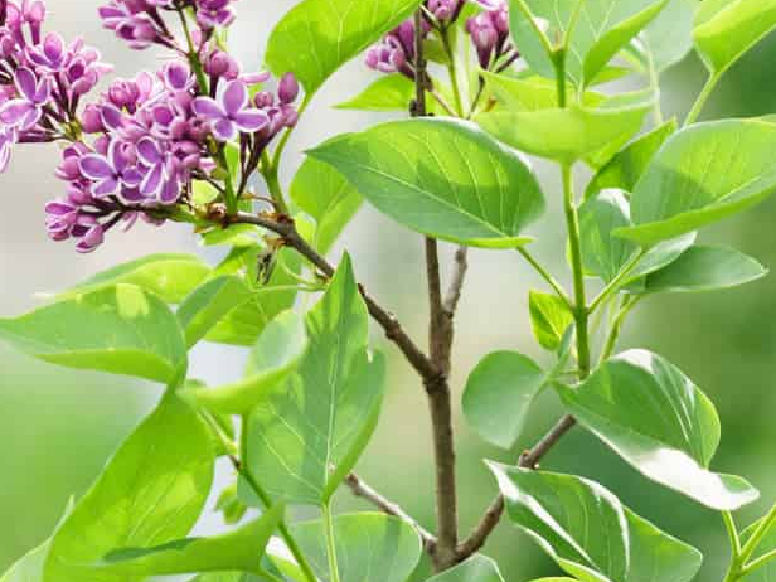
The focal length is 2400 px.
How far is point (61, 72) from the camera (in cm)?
62.8
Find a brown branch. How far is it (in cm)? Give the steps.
Location: (499, 502)
Opposite edges: (459, 559), (567, 415)
Span in pixels = sqrt((567 - 459)**2 + (559 - 415)**2) = 180 px
Real span ~ 5.5 cm
Depth = focal length * real span / span in pixels = 2400 * 5.5 / 180 = 73.3 cm
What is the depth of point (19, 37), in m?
0.63
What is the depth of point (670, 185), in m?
0.62
